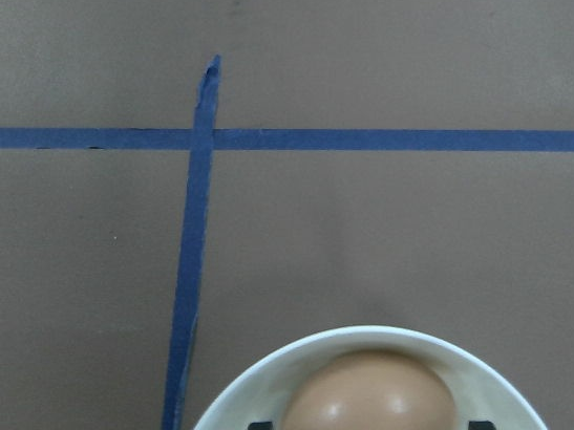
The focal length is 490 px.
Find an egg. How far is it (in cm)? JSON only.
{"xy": [369, 390], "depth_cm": 15.3}
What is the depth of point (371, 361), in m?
0.162
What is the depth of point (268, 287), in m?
0.202
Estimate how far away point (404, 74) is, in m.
0.229
